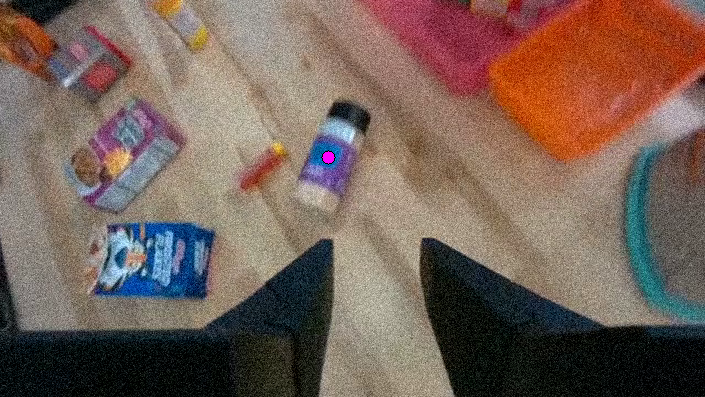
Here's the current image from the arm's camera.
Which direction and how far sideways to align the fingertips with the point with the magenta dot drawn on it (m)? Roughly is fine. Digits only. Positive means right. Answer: -0.03
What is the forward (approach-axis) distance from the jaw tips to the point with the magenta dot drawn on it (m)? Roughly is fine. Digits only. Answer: 0.23
